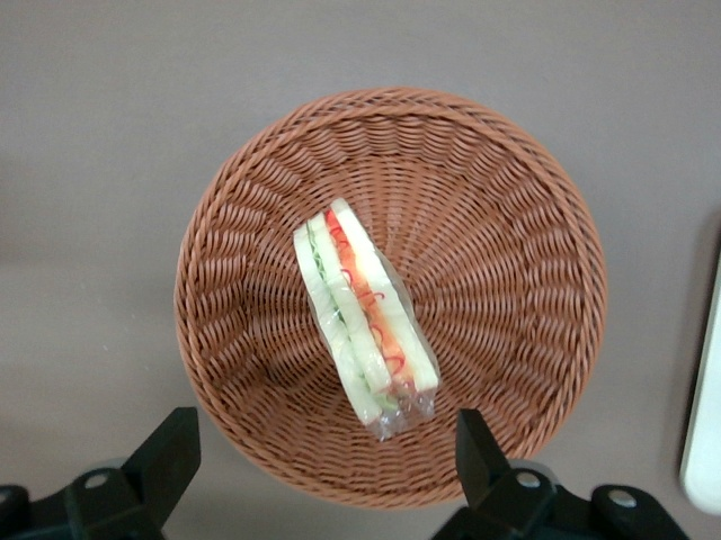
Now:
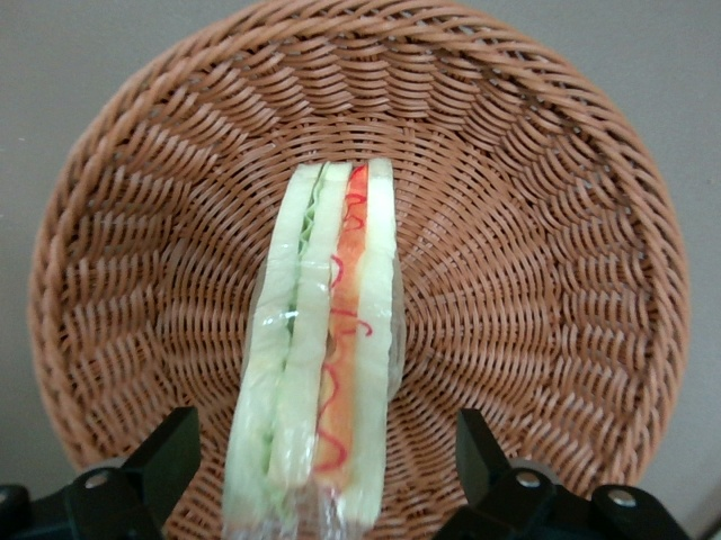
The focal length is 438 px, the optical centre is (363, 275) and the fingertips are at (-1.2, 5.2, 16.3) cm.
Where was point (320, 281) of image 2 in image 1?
[343, 287]
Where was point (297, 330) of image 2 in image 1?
[345, 317]
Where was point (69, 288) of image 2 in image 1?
[204, 347]
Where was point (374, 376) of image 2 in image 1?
[397, 315]
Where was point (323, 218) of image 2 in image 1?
[325, 253]
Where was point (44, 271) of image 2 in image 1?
[187, 342]
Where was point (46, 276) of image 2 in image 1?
[189, 344]
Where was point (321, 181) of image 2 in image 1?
[311, 233]
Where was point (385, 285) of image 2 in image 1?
[378, 267]
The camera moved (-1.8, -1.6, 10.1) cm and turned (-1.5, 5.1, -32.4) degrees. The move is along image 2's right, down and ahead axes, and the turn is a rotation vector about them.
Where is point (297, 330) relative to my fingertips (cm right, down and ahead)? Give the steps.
Same point in image 1: (345, 317)
Lens distortion: small
With the camera's turn undone = (345, 317) rotated by (1.5, -5.1, 32.4) degrees = (291, 279)
Parallax in y = 279 − 330 = -51 px
Pixels from centre = 279 − 275 = 4 px
Depth = (focal length × move down − pixels from centre × move ahead) ÷ parallax = (438 × (-1.6) − 4 × 10.1) ÷ (-51) = (-700.8 − 40.4) ÷ (-51) = -741.2 ÷ (-51) = 14.5 cm
Right of the camera = (x − centre x) × depth ÷ focal length = (297 − 363) × 14.5 ÷ 438 = -2.2 cm
Down from the camera = (y − centre y) × depth ÷ focal length = (330 − 275) × 14.5 ÷ 438 = 1.8 cm
From the fingertips = (right, down, depth) − fingertips = (-2.2, 1.8, 14.5) − (-1.2, 5.2, 16.3) = (-1.0, -3.4, -1.8) cm
Between the fingers? no
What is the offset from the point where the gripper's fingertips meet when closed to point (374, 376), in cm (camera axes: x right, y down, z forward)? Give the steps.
Same point in image 1: (397, 315)
Lens distortion: small
With the camera's turn undone = (397, 315) rotated by (1.5, -5.1, 32.4) degrees = (336, 305)
Parallax in y = 305 − 376 = -71 px
Pixels from centre = 305 − 275 = 30 px
Depth = (focal length × move down − pixels from centre × move ahead) ÷ parallax = (438 × (-1.6) − 30 × 10.1) ÷ (-71) = (-700.8 − 303) ÷ (-71) = -1003.8 ÷ (-71) = 14.1 cm
Right of the camera = (x − centre x) × depth ÷ focal length = (374 − 363) × 14.1 ÷ 438 = 0.4 cm
Down from the camera = (y − centre y) × depth ÷ focal length = (376 − 275) × 14.1 ÷ 438 = 3.3 cm
From the fingertips = (right, down, depth) − fingertips = (0.4, 3.3, 14.1) − (-1.2, 5.2, 16.3) = (1.6, -1.9, -2.2) cm
Between the fingers? no
